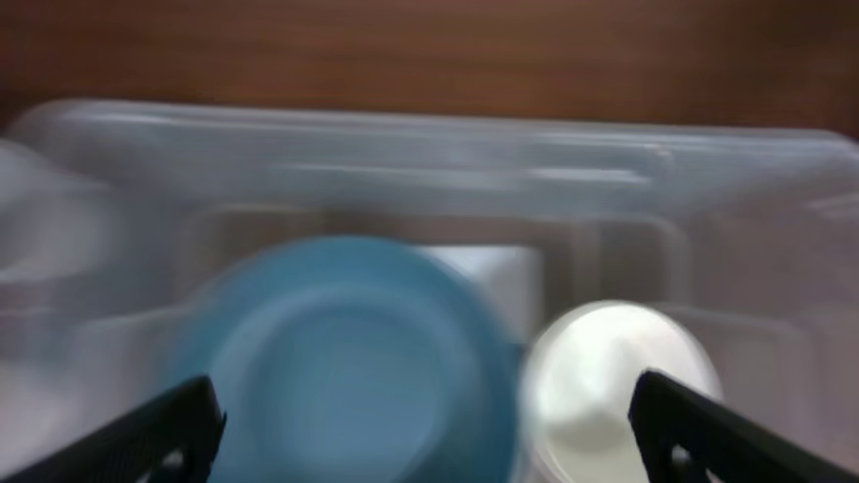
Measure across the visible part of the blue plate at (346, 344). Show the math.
Actual size: about 18.9 cm
Edges: (173, 360), (513, 360)
Size in pixels = 513 - 173 = 340 px
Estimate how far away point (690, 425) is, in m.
0.075
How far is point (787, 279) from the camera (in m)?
0.348
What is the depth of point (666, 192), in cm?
28.4
